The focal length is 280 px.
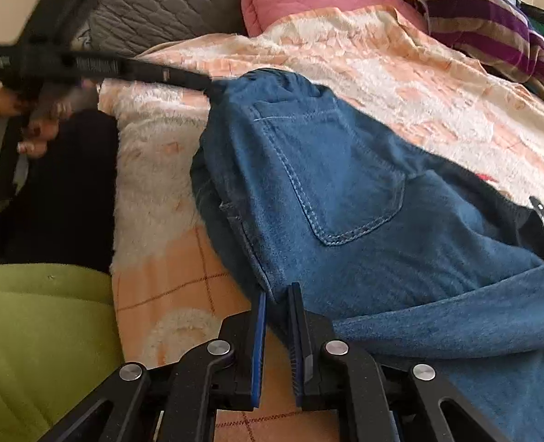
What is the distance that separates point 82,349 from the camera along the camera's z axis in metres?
0.14

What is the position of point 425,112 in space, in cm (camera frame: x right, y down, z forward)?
(20.5, -14.6, 31.8)

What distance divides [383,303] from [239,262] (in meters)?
0.08

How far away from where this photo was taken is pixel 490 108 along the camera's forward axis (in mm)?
347

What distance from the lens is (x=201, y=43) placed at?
49.6 centimetres

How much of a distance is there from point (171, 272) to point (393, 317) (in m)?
0.13

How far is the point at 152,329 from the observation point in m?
0.14

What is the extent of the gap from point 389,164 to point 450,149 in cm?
13.5

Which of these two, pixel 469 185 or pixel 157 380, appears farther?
pixel 469 185

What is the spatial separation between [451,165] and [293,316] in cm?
18.5

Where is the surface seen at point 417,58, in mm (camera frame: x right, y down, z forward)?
(301, -337, 457)

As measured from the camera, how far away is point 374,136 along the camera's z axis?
0.22m

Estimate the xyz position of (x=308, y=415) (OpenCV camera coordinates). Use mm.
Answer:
(17, 87, 104)

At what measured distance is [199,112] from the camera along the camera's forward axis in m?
0.29

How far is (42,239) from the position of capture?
175 millimetres

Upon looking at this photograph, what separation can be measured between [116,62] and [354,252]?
17.4 cm

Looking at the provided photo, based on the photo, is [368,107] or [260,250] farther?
[368,107]

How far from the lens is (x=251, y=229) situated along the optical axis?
138 millimetres

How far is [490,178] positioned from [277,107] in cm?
23.2

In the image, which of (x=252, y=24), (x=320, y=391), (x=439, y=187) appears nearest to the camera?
(x=320, y=391)

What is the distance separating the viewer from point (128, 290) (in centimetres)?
16.9

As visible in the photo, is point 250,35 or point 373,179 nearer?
point 373,179

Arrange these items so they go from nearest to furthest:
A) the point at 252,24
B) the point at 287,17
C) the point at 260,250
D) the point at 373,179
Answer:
the point at 260,250
the point at 373,179
the point at 287,17
the point at 252,24
